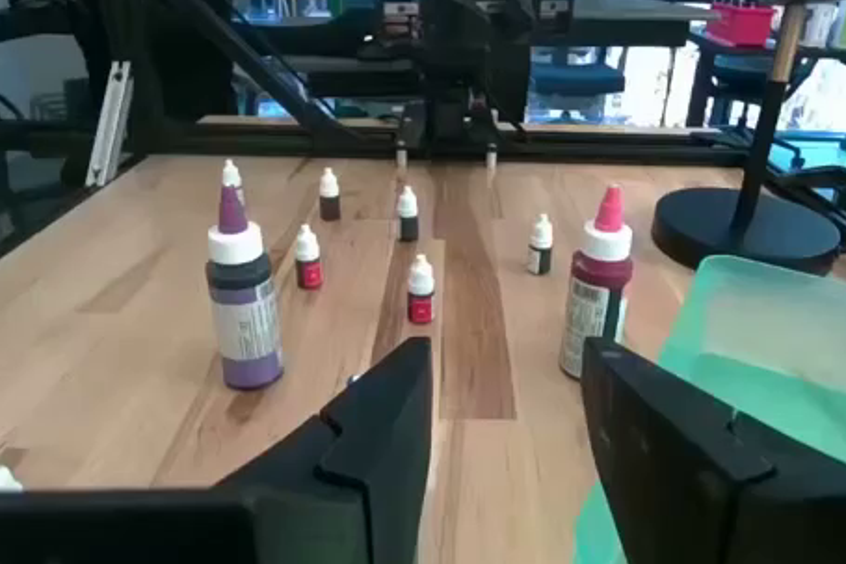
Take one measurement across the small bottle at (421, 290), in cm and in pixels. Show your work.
Actual size ~ 4.7 cm
Endpoints: (421, 254), (421, 322)
Size in pixels = 322 - 254 = 68 px
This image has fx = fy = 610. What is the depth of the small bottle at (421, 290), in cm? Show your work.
Depth = focal length * actual size / size in pixels = 610 * 4.7 / 68 = 42.2 cm
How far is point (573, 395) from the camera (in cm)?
35.6
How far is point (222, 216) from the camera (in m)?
0.313
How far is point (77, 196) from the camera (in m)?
0.593
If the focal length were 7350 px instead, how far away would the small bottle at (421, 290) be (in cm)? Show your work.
Depth = focal length * actual size / size in pixels = 7350 * 4.7 / 68 = 508.0 cm
